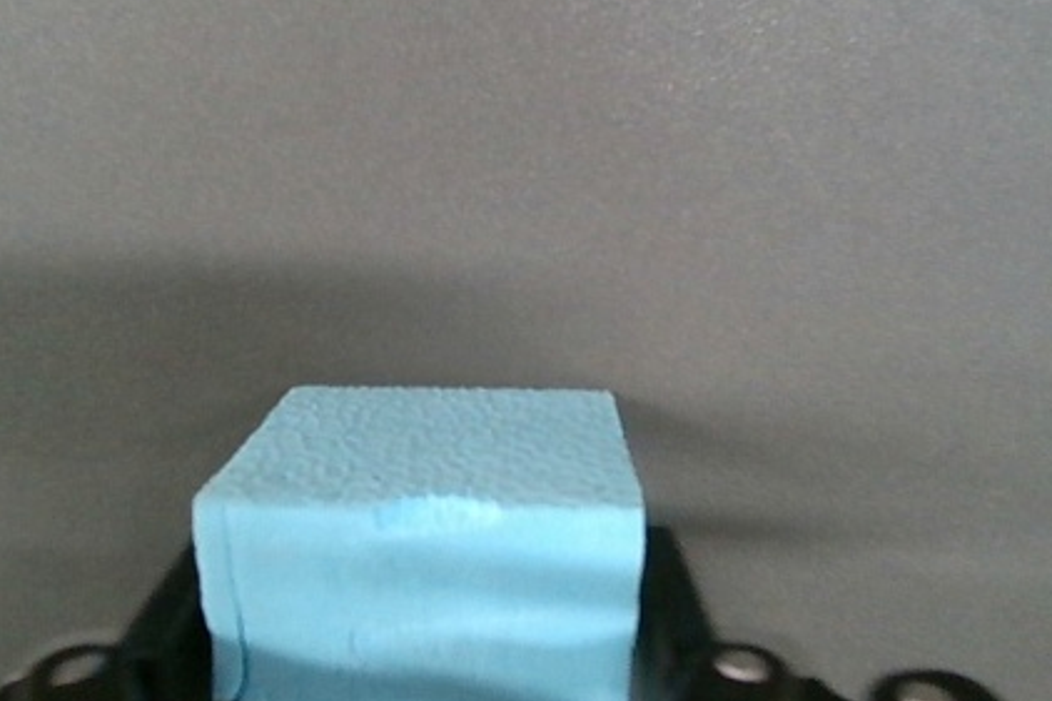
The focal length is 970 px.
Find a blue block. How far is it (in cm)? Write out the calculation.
Position in the image: (425, 552)
Endpoints: (208, 613), (634, 613)
Size in the image = 634 − 208 = 426 px
True size ≈ 5.4 cm
Distance = focal length × true size ÷ size in the image = 970 × 5.4 ÷ 426 = 12.3 cm
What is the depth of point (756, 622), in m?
0.183
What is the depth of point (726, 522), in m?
0.181
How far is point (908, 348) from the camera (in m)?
0.177
